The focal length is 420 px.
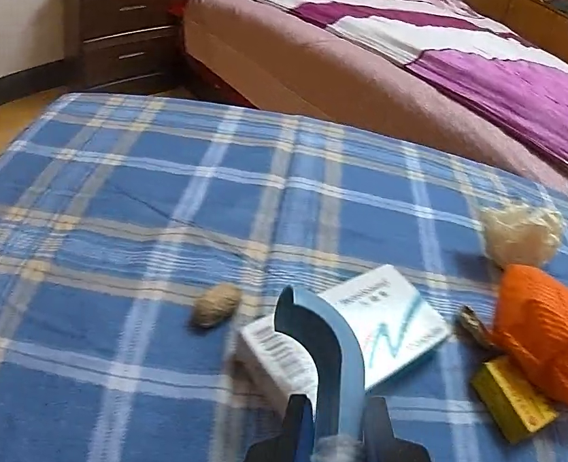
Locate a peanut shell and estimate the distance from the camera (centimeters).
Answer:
(215, 307), 18.4 centimeters

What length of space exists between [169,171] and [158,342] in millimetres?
132

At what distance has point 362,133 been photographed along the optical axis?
14.19 inches

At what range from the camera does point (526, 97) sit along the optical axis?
766mm

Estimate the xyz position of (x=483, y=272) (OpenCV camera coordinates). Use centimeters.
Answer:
(13.0, 2.4, 25.1)

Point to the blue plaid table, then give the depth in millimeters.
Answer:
(76, 260), 203 millimeters

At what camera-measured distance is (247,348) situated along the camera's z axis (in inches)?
6.39

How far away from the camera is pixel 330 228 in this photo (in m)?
0.253

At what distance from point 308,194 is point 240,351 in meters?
0.134

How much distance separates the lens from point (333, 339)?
12.9cm

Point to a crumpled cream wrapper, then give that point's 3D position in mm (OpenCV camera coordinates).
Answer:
(525, 236), at (149, -1, 230)

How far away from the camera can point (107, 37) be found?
1346 mm

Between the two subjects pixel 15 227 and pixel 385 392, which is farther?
pixel 15 227

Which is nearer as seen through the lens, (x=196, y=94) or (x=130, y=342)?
(x=130, y=342)

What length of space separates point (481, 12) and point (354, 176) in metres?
3.390

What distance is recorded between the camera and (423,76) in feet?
2.861

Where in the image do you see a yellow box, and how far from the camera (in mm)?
(515, 406), 158 mm

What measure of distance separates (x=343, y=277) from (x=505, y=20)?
11.133 ft

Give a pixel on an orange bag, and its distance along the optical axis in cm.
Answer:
(549, 341), 15.9 cm

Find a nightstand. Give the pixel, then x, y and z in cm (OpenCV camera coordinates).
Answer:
[124, 28], at (-61.5, -77.4, 136.7)

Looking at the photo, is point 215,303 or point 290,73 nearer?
point 215,303

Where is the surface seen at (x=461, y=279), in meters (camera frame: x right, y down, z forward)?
(0.110, 0.028, 0.242)

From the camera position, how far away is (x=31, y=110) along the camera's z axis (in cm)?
146.1
